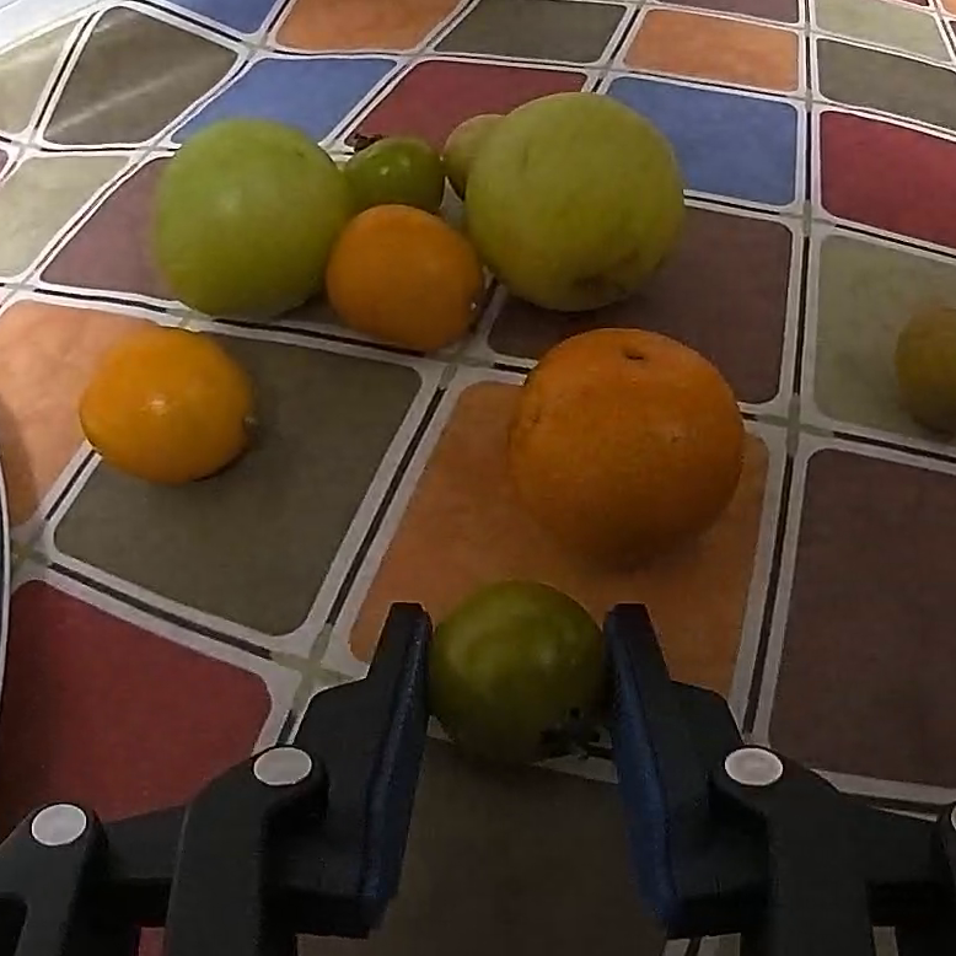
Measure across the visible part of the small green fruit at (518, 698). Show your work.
Physical span ≈ 2.8 cm
Opposite edges: (516, 766), (522, 580)
Span in the image = √((522 - 516)² + (766 - 580)²) = 186 px
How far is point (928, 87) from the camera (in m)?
0.253
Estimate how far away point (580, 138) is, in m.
0.149
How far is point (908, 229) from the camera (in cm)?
19.5
